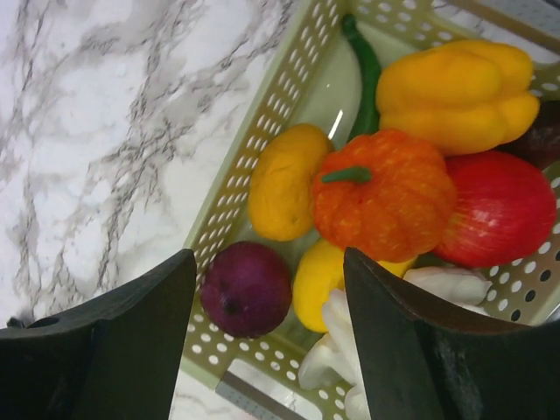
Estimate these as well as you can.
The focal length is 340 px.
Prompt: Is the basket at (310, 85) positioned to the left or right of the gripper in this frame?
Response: right

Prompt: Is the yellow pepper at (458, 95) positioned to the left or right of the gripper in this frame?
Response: right

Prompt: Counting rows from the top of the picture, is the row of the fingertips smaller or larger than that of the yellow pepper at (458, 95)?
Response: larger

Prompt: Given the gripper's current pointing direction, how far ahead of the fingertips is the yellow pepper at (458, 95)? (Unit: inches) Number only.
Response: 3.2

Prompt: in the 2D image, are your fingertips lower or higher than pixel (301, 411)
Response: higher

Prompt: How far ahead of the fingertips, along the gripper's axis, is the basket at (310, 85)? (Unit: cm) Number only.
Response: 17.2

